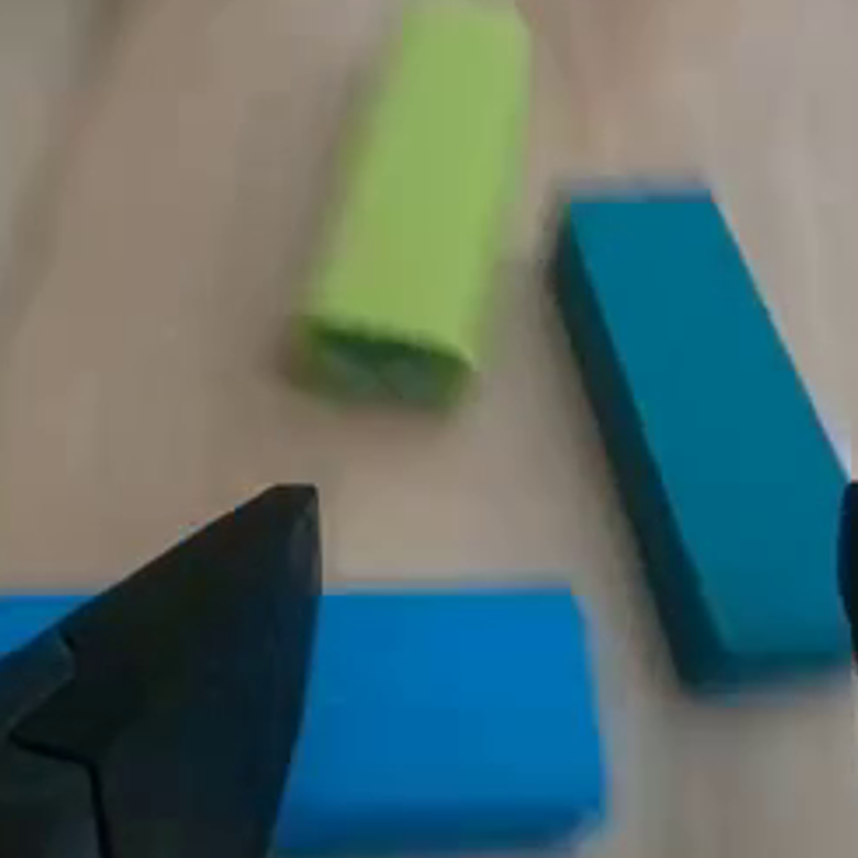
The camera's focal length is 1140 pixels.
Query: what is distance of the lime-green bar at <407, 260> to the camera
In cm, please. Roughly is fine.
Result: 15 centimetres
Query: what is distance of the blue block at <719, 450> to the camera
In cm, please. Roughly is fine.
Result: 14 centimetres
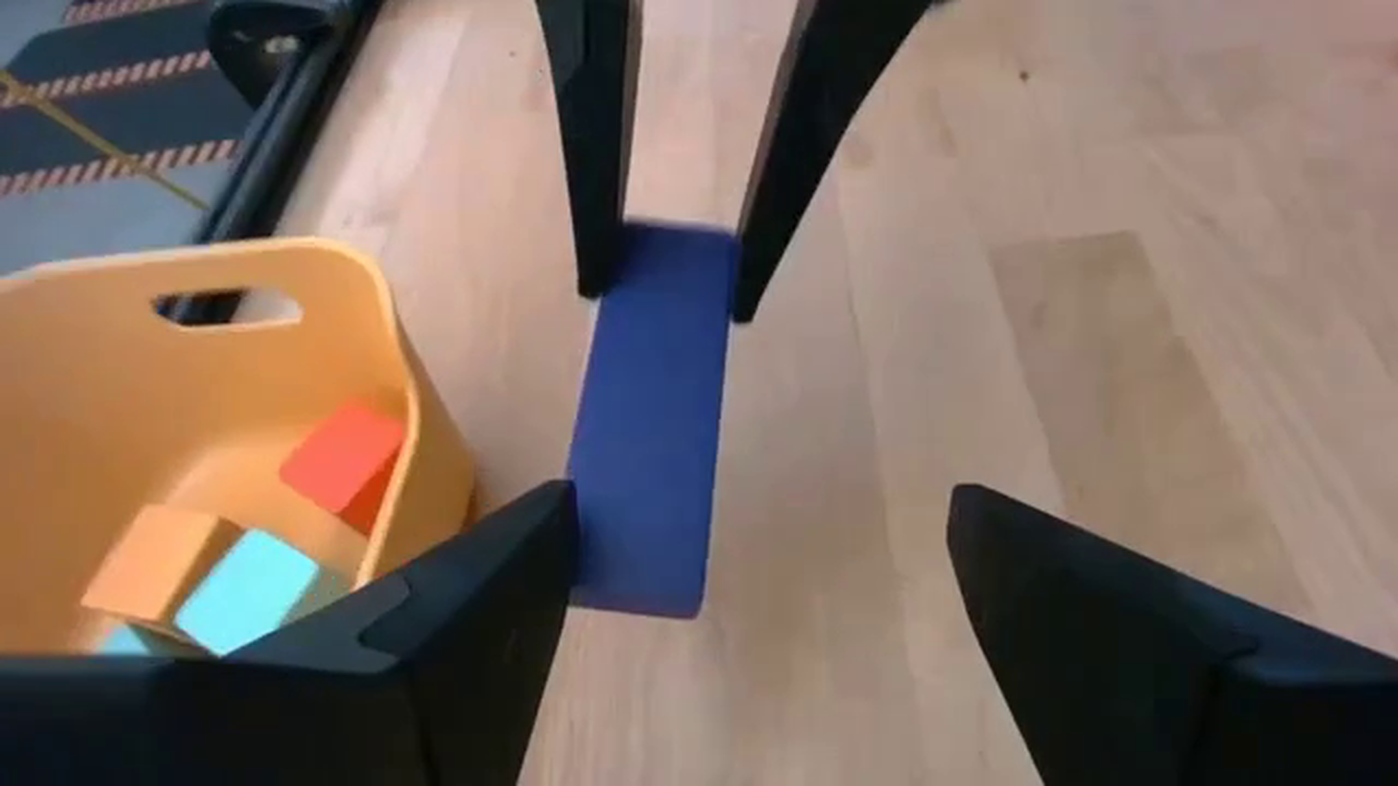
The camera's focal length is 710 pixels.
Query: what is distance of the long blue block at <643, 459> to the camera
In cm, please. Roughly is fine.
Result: 12 centimetres
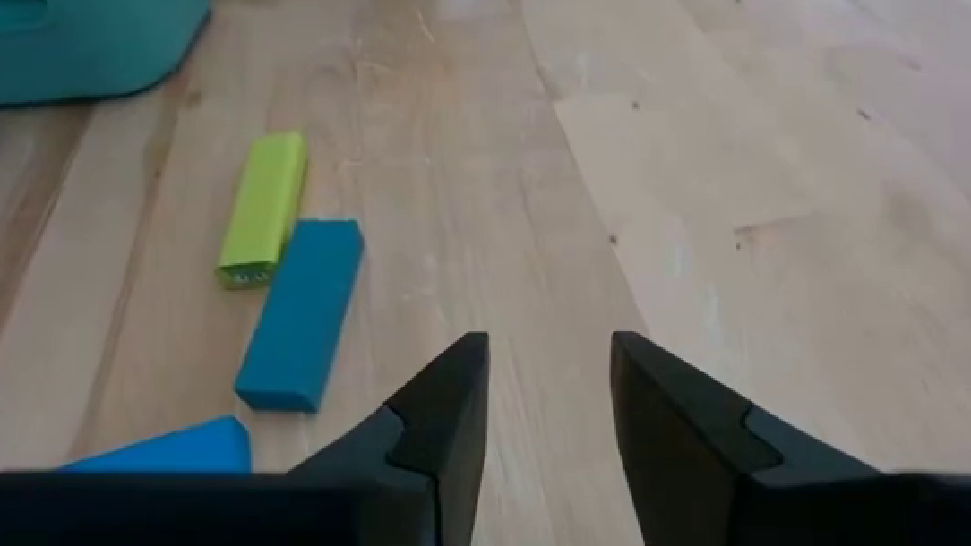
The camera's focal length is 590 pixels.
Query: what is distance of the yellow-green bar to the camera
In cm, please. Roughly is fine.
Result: 25 centimetres
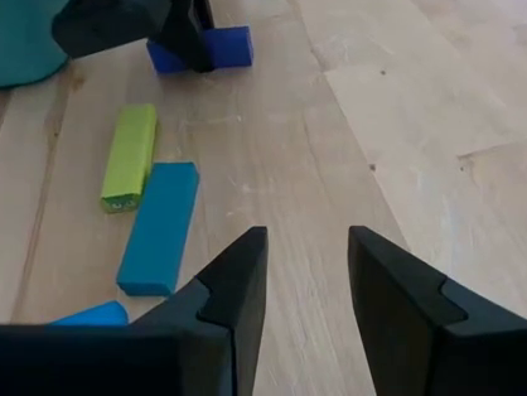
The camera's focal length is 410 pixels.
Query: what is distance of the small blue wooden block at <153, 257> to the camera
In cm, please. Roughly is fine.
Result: 19 centimetres
